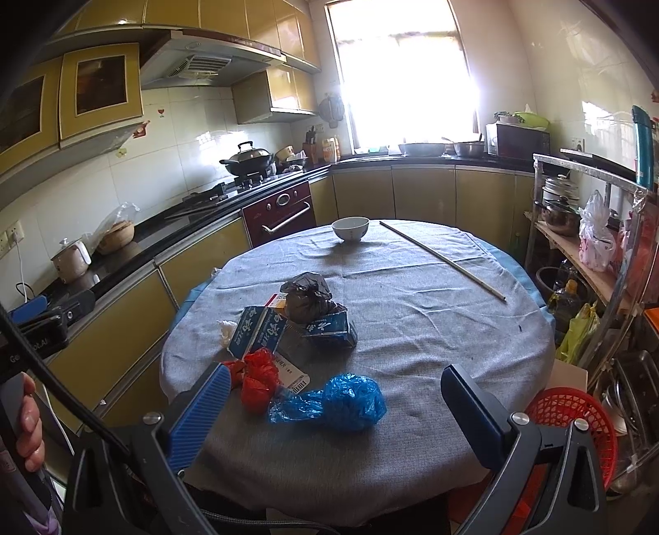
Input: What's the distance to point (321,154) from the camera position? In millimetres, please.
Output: 2033
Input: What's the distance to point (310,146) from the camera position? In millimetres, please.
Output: 1959
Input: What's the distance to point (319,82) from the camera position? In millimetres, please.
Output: 1707
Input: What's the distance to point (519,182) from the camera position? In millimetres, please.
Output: 1181
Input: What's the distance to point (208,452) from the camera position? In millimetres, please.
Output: 255
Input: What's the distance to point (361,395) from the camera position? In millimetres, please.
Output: 252
